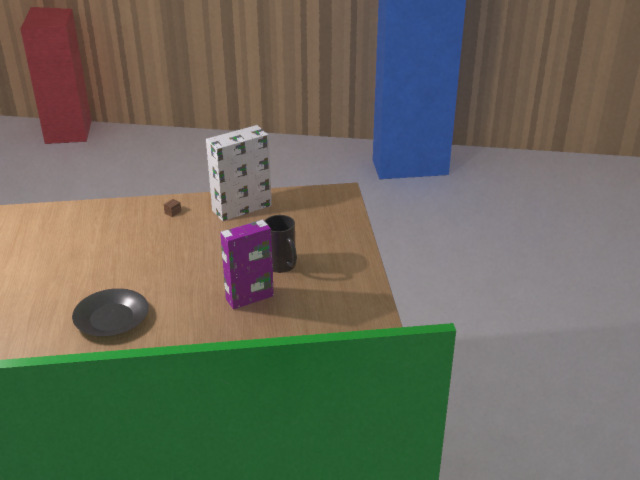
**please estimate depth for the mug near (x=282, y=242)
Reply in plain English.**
Roughly 191 centimetres.

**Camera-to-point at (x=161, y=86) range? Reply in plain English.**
Approximately 445 centimetres.

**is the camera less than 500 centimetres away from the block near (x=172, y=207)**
Yes

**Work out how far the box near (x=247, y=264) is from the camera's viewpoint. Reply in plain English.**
Roughly 180 centimetres.

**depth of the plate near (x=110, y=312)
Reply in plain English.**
Somewhere near 183 centimetres.

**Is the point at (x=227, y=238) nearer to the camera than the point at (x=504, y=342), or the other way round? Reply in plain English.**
The point at (x=227, y=238) is nearer.

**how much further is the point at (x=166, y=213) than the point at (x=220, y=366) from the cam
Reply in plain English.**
The point at (x=166, y=213) is 80 centimetres farther back.

